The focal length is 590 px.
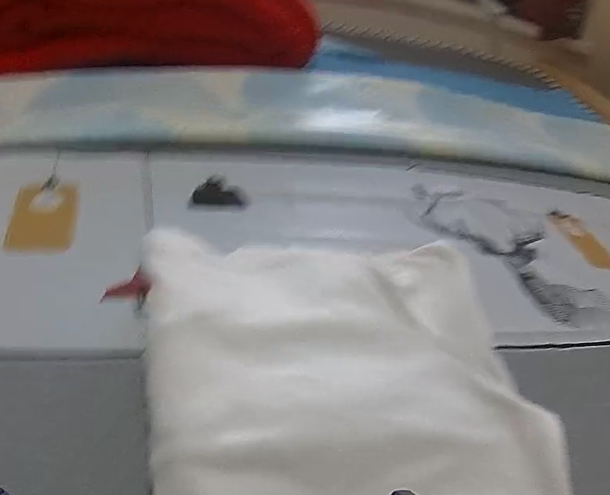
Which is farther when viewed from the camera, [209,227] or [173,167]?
[173,167]

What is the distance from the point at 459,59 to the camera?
133.5 cm

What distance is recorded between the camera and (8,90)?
28.04 inches

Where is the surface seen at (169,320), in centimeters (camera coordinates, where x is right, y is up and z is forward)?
(-7.6, -4.1, 32.0)

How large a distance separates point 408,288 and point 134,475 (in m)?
0.219

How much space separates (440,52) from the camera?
1.362 meters

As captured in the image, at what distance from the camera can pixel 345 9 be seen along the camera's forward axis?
1361 mm

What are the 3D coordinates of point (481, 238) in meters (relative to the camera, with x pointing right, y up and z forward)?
(0.185, 0.014, 0.595)

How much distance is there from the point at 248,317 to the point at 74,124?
1.374 ft

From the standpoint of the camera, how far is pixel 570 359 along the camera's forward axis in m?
0.454

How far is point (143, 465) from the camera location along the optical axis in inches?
11.32

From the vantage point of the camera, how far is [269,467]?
26.2cm

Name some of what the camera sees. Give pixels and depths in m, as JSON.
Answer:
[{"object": "small white garment", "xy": [320, 411], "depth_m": 0.289}]

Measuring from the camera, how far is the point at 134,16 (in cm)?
78.9

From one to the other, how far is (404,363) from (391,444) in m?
0.059

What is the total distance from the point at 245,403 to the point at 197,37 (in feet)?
2.271

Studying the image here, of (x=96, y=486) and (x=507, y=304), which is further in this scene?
(x=507, y=304)

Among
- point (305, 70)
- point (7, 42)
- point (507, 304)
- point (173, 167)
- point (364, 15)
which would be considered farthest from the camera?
point (364, 15)
